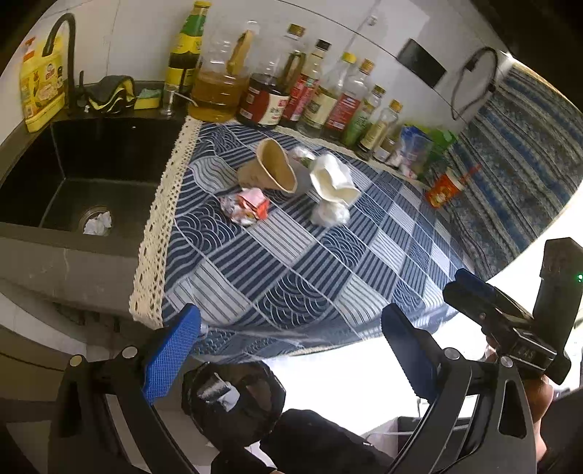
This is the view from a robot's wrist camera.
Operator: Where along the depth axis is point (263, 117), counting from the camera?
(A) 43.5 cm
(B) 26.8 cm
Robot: (A)
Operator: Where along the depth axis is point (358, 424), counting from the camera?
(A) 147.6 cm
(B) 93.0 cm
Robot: (B)
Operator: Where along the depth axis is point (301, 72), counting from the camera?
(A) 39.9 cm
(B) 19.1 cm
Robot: (A)
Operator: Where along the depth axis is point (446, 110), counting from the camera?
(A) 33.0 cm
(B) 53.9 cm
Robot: (B)
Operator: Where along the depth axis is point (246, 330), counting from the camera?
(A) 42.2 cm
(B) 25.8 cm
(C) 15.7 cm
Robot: (B)
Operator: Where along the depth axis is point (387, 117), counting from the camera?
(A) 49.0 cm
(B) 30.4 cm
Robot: (A)
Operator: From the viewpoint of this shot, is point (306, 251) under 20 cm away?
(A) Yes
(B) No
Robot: (B)
